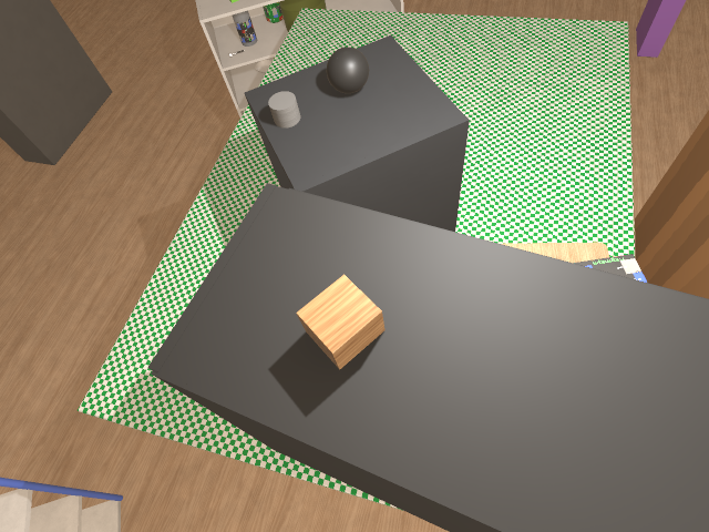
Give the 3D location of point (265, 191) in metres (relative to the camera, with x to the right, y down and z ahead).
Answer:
(-0.096, -0.081, 0.489)

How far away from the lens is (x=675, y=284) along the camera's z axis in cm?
135.3

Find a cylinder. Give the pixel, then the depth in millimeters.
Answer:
(285, 109), 675 millimeters

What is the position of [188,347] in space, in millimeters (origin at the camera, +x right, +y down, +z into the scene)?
(-148, 73, 405)

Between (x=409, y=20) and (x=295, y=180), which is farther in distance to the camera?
(x=409, y=20)

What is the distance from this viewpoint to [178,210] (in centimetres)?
210.4

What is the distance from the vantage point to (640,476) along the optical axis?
0.313m

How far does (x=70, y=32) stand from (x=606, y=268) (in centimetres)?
274.7

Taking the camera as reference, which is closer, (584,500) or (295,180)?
(584,500)

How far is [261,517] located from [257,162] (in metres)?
1.078

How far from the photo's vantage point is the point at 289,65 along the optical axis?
125.8 cm

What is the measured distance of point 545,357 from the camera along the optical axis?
0.363m

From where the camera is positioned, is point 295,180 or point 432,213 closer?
point 295,180

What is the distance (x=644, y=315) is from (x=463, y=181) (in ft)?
2.118

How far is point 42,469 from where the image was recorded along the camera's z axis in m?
1.562

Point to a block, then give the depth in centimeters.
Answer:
(341, 320), 35.7 centimeters

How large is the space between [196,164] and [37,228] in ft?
2.620

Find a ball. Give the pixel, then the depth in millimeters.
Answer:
[347, 70], 675 millimeters

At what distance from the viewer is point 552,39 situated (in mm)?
1184

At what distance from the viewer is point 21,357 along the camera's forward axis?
1.799 metres
